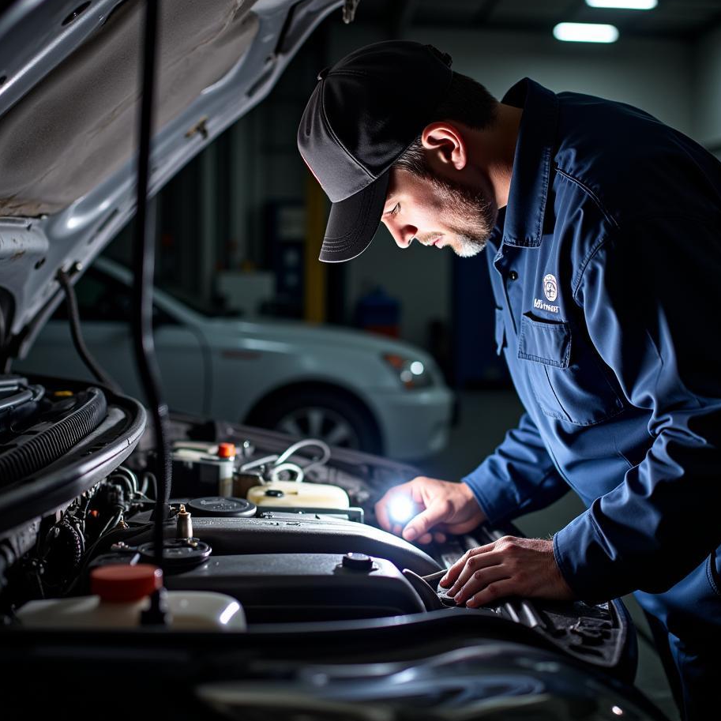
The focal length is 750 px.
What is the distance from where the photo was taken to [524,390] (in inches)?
57.1

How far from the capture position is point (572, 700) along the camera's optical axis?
804 millimetres

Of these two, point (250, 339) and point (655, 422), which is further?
point (250, 339)

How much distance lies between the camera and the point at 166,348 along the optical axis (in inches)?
155

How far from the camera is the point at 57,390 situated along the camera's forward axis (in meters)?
1.94

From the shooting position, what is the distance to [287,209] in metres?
9.44

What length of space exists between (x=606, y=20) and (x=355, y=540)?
9.00m

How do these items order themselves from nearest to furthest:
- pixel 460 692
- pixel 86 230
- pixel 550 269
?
pixel 460 692 < pixel 550 269 < pixel 86 230

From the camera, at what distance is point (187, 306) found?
4.10 m

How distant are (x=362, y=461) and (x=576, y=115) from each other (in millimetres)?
1045

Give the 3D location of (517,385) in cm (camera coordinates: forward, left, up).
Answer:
(148, -31, -5)

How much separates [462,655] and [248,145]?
9.51 metres

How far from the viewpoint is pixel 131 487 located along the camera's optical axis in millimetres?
1512

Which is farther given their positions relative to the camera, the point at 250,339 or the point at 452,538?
the point at 250,339

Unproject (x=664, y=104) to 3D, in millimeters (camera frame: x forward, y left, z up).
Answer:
(9142, -3738, 3146)

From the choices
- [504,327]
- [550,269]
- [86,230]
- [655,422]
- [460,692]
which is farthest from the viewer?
[86,230]

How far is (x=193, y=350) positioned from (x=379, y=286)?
17.9 ft

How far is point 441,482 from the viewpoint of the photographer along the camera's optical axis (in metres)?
1.61

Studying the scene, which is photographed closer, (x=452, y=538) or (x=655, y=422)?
(x=655, y=422)

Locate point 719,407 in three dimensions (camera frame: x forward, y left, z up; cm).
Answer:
(96, -46, -6)

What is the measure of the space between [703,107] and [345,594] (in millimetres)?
9505

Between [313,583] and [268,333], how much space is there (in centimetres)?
307

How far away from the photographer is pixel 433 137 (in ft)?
4.26
